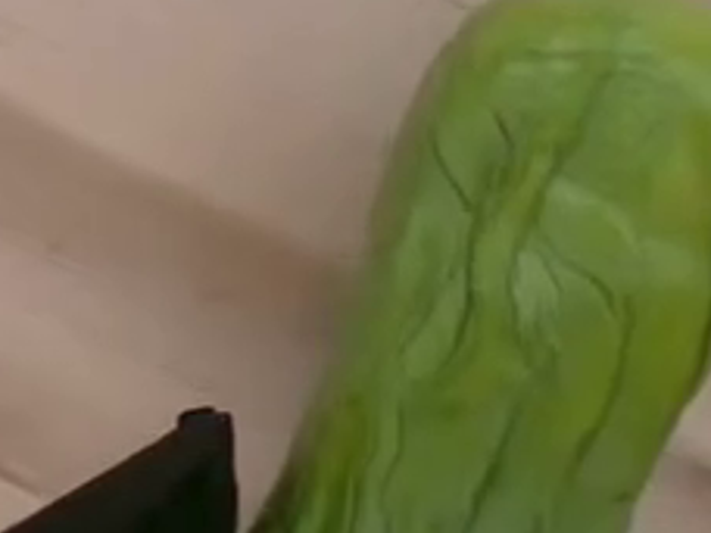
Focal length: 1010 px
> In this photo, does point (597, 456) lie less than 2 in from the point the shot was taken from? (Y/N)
N.
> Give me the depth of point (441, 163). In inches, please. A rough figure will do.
4 in.
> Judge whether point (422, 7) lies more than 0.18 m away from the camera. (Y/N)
N.
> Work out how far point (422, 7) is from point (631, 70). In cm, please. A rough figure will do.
3 cm.
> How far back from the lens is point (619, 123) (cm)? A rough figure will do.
9 cm.
